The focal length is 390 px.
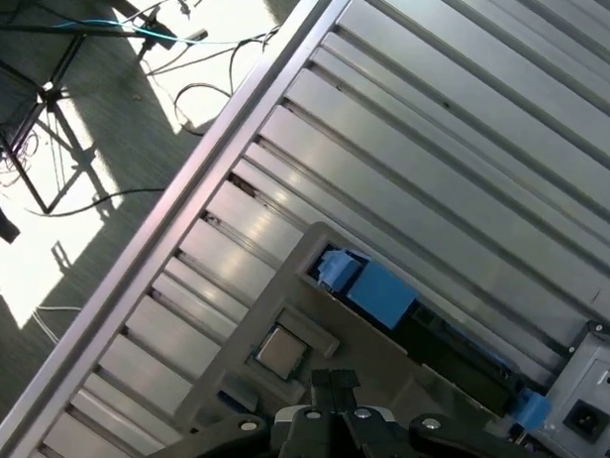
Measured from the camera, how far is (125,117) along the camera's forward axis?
118.8cm

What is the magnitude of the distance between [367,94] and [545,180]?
17.3 centimetres

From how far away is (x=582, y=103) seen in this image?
347mm

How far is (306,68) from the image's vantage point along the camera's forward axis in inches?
13.64

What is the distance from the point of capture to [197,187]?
0.342 meters

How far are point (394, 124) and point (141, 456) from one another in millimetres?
360

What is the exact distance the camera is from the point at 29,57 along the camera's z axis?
3.840 ft

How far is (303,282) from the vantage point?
0.325 m

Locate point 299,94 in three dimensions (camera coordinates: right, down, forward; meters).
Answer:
(-0.005, -0.117, 0.345)

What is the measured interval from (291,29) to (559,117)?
0.818 ft

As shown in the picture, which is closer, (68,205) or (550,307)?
(550,307)

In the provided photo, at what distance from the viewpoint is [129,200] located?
1178mm

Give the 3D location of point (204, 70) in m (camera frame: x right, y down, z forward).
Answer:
(-0.306, -0.481, 1.202)

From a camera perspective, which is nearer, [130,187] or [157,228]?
[157,228]

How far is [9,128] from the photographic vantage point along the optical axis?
3.836 ft

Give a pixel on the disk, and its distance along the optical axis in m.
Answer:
(382, 292), 0.177 m

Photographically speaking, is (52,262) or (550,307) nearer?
(550,307)

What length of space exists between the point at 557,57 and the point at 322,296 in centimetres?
29.7
